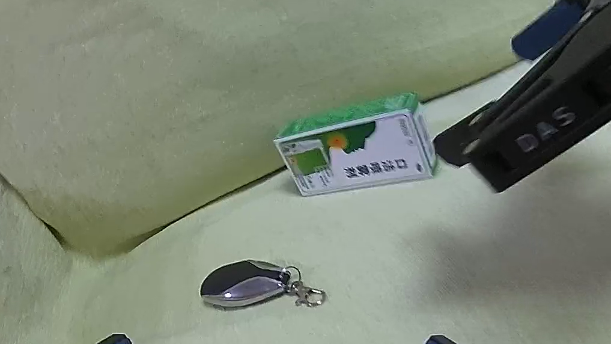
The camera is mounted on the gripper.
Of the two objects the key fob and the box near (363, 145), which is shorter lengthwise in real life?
the key fob

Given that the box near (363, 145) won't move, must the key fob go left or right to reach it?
right

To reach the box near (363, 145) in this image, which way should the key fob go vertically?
up

